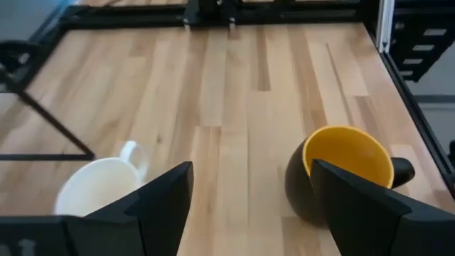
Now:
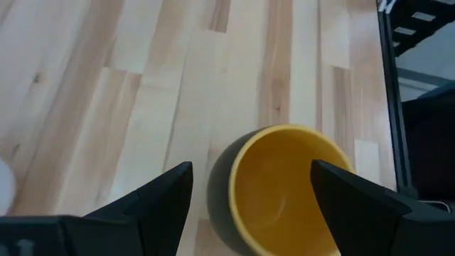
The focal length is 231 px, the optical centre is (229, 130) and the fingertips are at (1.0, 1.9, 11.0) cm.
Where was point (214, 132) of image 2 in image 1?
[277, 154]
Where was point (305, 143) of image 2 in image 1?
[348, 142]
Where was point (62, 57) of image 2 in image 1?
[170, 125]
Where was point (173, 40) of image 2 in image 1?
[236, 101]
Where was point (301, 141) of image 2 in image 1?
[344, 140]
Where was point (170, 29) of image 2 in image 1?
[232, 95]
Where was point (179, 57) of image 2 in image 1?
[242, 111]
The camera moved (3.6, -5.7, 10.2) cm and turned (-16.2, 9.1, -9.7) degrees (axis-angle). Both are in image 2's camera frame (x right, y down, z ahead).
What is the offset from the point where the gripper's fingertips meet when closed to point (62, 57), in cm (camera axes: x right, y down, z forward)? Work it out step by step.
In image 1: (170, 125)
Lens distortion: small
Corrected for the turn = (170, 125) rotated by (16.2, -9.1, 9.7) degrees = (132, 41)
Disparity in x = 132 - 62 = 70 px
Pixels from centre = 132 - 229 = -97 px
Depth = (focal length * move right - pixels from centre * move ahead) / disparity = (231 * 3.6 - (-97) * 10.2) / 70 = (831.6 - (-989.4)) / 70 = 1821 / 70 = 26.0 cm
Right of the camera ~ -19.1 cm
Down from the camera ~ -8.3 cm
From the fingertips = (right, down, depth) - fingertips = (-19.1, -8.3, 26.0) - (1.0, 1.9, 11.0) = (-20.1, -10.2, 15.0) cm
Would the fingertips close on that exact spot? no
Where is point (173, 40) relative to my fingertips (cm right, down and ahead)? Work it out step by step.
In image 1: (236, 101)
Lens distortion: small
Corrected for the turn = (236, 101) rotated by (16.2, -9.1, 9.7) degrees = (209, 29)
Disparity in x = 209 - 173 = 36 px
Pixels from centre = 209 - 229 = -20 px
Depth = (focal length * move right - pixels from centre * move ahead) / disparity = (231 * 3.6 - (-20) * 10.2) / 36 = (831.6 - (-204)) / 36 = 1035.6 / 36 = 28.8 cm
Right of the camera ~ -7.1 cm
Down from the camera ~ -11.4 cm
From the fingertips = (right, down, depth) - fingertips = (-7.1, -11.4, 28.8) - (1.0, 1.9, 11.0) = (-8.1, -13.3, 17.8) cm
Would the fingertips close on that exact spot? no
